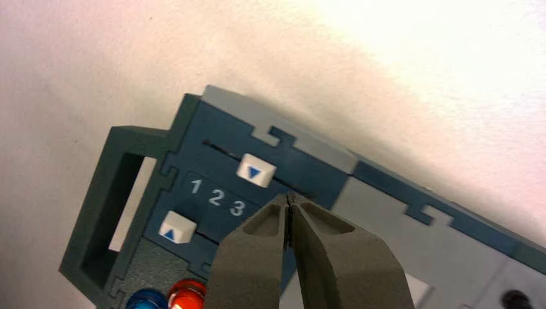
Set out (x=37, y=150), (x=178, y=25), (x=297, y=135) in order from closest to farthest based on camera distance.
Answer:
1. (x=297, y=135)
2. (x=178, y=25)
3. (x=37, y=150)

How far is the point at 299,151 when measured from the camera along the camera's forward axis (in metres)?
0.16

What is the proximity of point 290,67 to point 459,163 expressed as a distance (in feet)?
0.55

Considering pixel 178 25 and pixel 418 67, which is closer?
pixel 418 67

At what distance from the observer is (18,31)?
0.27 m

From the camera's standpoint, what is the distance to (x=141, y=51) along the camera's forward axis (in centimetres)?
25.6

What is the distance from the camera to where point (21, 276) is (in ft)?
1.02

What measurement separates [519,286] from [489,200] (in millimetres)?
97

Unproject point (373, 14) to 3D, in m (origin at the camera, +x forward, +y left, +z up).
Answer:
(0.225, -0.084, 0.115)

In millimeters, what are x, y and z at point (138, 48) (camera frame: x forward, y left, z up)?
(256, 125, 98)

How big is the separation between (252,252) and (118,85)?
254 mm

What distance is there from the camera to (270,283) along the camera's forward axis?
0.07 meters

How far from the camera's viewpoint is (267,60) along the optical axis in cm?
24.2

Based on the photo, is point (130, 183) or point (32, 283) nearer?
point (130, 183)

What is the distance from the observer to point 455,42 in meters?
0.22

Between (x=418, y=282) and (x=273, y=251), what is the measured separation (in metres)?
0.13

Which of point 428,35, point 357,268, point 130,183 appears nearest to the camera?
point 357,268

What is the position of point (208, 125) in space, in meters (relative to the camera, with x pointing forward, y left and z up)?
(0.166, 0.038, 0.017)

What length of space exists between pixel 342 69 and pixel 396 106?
0.184ft

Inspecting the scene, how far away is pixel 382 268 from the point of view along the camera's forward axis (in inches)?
2.79

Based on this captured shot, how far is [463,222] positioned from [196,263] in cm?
16.5

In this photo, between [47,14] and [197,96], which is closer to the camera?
[197,96]

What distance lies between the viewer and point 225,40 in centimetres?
24.4
